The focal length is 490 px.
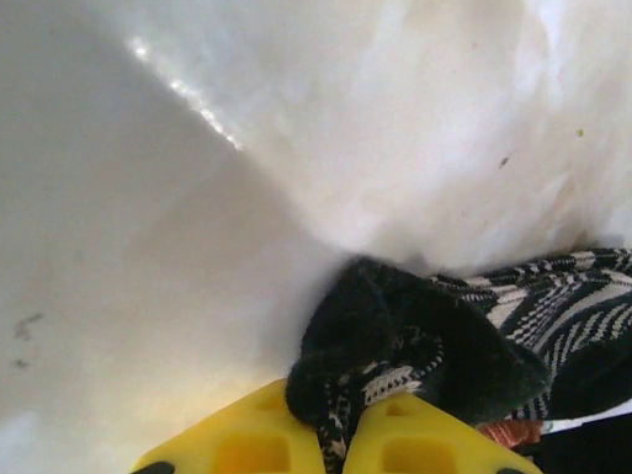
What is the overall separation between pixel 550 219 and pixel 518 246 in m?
0.011

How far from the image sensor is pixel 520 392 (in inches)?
3.53

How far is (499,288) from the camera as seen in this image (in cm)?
10.9

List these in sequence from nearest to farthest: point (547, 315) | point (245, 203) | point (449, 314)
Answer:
point (245, 203), point (449, 314), point (547, 315)

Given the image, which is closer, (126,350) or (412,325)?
(126,350)

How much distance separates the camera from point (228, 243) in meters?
0.063

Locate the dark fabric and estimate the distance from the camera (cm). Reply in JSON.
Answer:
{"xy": [484, 336], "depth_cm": 8.8}

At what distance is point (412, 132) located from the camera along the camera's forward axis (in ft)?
0.229

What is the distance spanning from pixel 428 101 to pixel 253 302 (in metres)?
0.039

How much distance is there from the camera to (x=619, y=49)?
88 mm

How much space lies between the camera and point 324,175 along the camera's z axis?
6.5 cm

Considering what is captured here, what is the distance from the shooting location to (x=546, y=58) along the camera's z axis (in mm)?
77

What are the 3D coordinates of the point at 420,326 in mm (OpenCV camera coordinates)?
(20, 17, 92)

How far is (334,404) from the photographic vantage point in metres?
0.078

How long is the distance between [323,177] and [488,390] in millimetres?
55

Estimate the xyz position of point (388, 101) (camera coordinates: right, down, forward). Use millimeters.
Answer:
(10, -18, 63)

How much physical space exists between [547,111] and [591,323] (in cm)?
7.9

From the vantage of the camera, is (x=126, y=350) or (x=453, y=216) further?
(x=453, y=216)
